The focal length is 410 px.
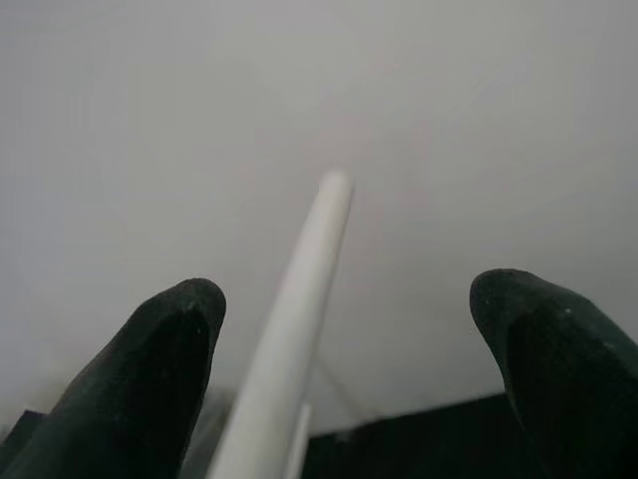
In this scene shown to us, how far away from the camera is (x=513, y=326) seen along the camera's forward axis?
3.23 inches

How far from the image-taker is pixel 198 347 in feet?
0.263

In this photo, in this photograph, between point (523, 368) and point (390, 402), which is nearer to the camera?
point (523, 368)

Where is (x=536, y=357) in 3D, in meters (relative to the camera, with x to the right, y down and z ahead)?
(0.039, 0.022, 0.074)

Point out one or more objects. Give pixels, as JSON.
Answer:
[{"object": "white leg", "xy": [300, 310]}]

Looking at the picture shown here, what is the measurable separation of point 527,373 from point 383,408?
863mm

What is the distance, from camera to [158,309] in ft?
0.258

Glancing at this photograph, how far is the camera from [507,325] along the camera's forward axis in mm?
84

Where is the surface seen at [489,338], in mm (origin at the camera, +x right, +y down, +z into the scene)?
(38, 23, 94)

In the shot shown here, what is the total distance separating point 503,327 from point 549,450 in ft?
0.077

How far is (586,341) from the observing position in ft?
0.215

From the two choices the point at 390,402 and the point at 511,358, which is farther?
the point at 390,402

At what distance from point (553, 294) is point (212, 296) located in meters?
0.072

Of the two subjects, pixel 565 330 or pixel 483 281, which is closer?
pixel 565 330

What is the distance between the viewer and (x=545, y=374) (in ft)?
0.235

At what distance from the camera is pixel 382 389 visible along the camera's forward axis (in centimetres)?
84.2

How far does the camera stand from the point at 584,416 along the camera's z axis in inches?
2.51

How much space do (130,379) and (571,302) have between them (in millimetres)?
78
